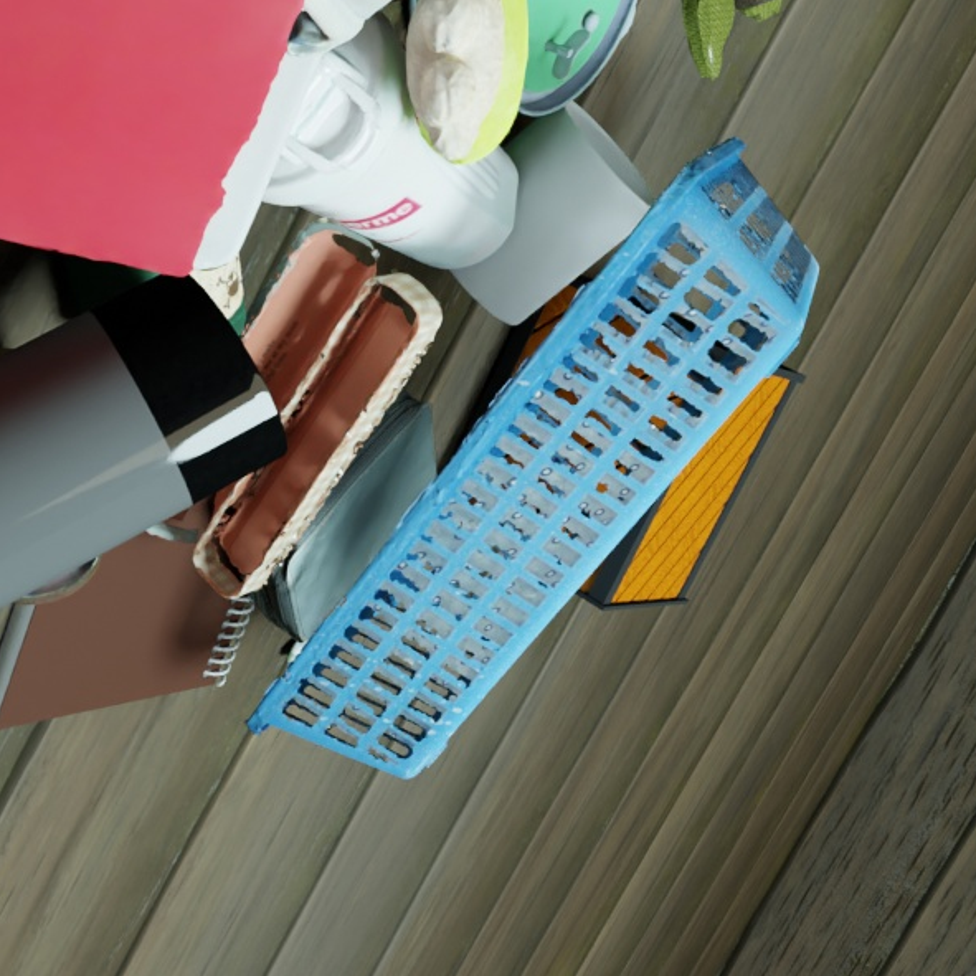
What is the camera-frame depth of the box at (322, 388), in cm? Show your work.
Edges: (406, 273), (214, 592)
True span across the view ≈ 16.9 cm
Apparent span = √((406 − 214)² + (592 − 273)²) = 372 px
Focal length ≈ 1520 px
Distance from the camera = focal length × true span / apparent span = 1520 × 16.9 / 372 = 69.1 cm
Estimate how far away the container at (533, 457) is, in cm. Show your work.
Edges: (775, 203), (323, 748)
True span across the view ≈ 37.9 cm
Apparent span = √((775 − 323)² + (748 − 203)²) = 708 px
Distance from the camera = focal length × true span / apparent span = 1520 × 37.9 / 708 = 81.4 cm
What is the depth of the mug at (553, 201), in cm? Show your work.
Edges: (457, 281), (618, 145)
True span across the view ≈ 11.5 cm
Apparent span = √((618 − 457)² + (281 − 145)²) = 211 px
Distance from the camera = focal length × true span / apparent span = 1520 × 11.5 / 211 = 82.8 cm
